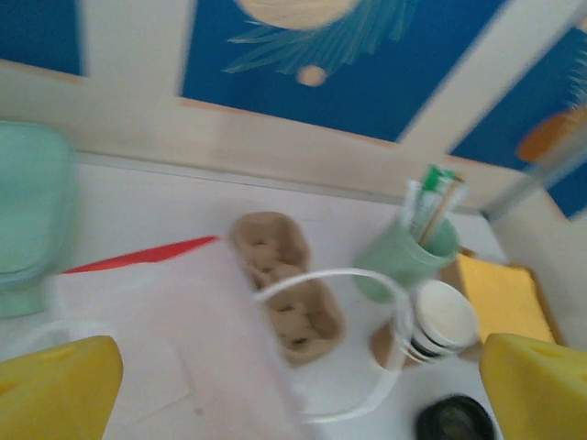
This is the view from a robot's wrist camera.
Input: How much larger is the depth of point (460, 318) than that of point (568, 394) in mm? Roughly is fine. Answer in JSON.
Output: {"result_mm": 404}
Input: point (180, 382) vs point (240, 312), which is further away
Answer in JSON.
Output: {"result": "point (180, 382)"}
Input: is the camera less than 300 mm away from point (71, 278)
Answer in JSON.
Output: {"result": true}
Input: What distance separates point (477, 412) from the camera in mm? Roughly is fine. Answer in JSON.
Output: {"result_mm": 488}
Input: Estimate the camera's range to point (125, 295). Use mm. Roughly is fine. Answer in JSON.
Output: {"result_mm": 218}
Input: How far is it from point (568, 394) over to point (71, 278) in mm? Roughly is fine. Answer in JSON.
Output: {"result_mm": 233}
